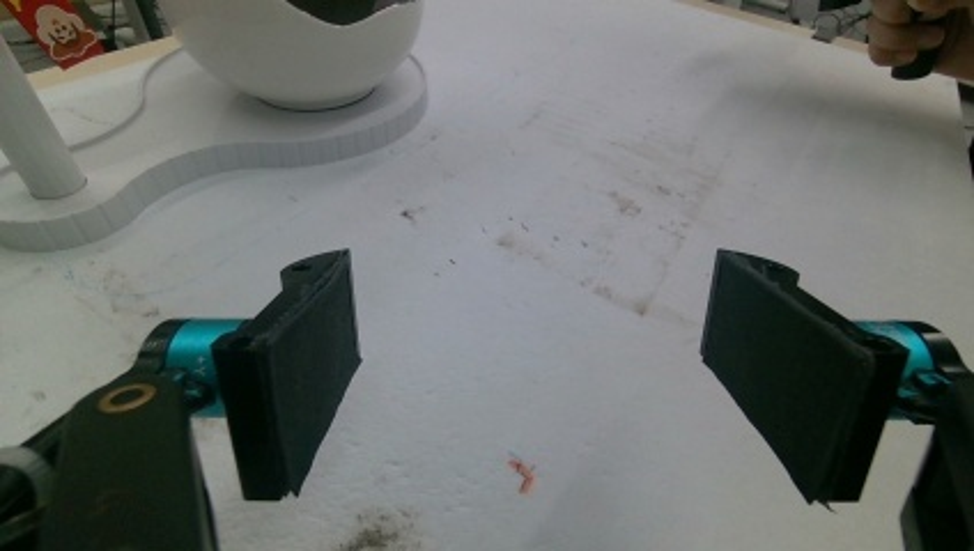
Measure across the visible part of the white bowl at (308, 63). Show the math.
True size ≈ 10.6 cm
Edge pixels: (194, 55), (405, 55)
Size in pixels = 405 − 194 = 211 px
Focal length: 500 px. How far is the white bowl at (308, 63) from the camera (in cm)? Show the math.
Distance = focal length × true size / size in pixels = 500 × 10.6 / 211 = 25.1 cm
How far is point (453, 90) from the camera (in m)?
0.35
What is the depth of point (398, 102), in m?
0.30
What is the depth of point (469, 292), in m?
0.21
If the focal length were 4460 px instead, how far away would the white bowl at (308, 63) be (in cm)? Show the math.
Distance = focal length × true size / size in pixels = 4460 × 10.6 / 211 = 224.1 cm
